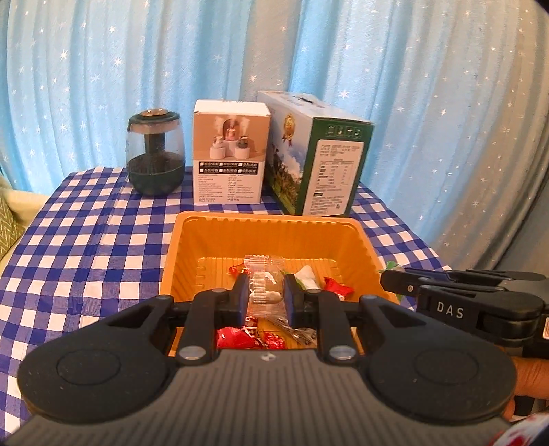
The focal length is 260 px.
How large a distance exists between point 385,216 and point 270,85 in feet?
1.353

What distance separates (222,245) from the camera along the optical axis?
14.36 inches

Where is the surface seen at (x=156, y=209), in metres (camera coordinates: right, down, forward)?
(-0.211, -0.014, 0.457)

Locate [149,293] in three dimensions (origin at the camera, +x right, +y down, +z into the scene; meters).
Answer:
(-0.157, 0.102, 0.305)

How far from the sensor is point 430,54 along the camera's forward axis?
535 millimetres

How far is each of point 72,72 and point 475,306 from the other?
1.010 metres

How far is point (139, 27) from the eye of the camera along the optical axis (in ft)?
1.644

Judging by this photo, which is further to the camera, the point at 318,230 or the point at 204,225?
the point at 318,230

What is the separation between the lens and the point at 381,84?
0.660 meters

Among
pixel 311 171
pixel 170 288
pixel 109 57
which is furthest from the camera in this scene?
pixel 109 57

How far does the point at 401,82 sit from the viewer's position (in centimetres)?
62.3

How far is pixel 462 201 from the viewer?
899 millimetres

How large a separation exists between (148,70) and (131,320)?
2.428 feet

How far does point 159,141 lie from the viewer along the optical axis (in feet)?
1.454

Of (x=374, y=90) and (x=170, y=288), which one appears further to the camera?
(x=374, y=90)

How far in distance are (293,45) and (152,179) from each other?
455mm

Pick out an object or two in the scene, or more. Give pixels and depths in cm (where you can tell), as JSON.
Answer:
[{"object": "dark glass jar", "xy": [155, 154]}, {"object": "clear-wrapped snack", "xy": [263, 274]}, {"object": "white box", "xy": [228, 154], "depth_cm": 44.4}, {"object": "orange tray", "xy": [192, 240], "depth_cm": 34.6}, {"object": "green carton", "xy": [319, 161], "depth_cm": 40.2}]

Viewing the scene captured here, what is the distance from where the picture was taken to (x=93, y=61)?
1.787 feet
